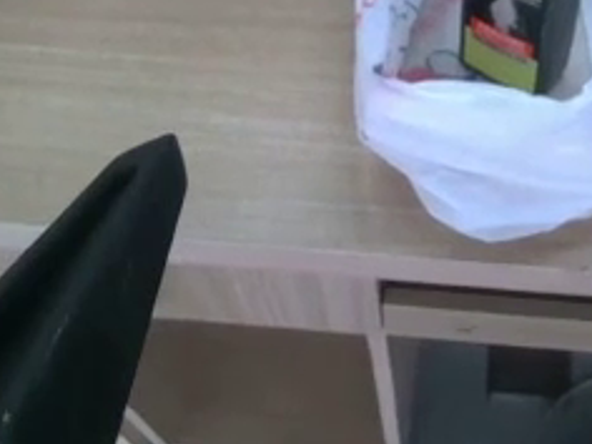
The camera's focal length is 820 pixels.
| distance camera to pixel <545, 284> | 44.6 cm |
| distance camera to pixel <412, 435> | 110.0 cm |
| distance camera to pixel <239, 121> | 51.1 cm |
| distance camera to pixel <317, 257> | 46.1 cm |
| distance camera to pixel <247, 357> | 105.9 cm |
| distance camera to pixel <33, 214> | 49.1 cm |
